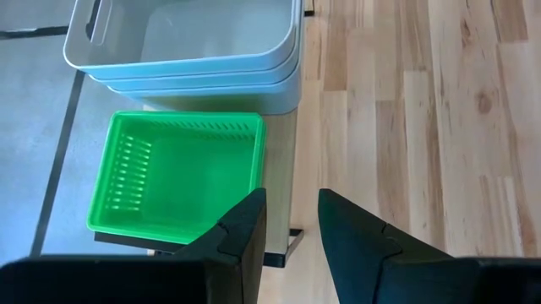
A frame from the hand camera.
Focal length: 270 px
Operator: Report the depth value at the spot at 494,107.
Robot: 39.9 centimeters
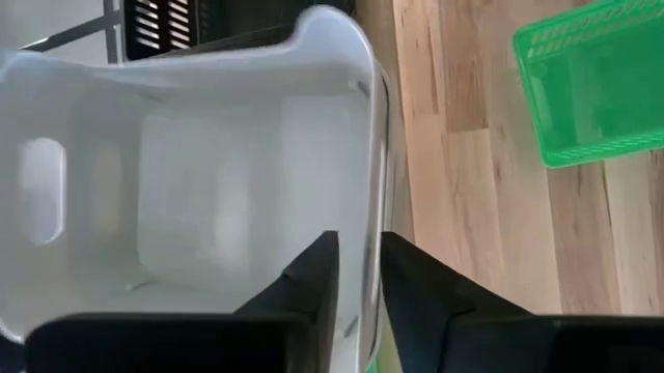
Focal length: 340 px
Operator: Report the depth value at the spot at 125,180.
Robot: 22.8 centimeters
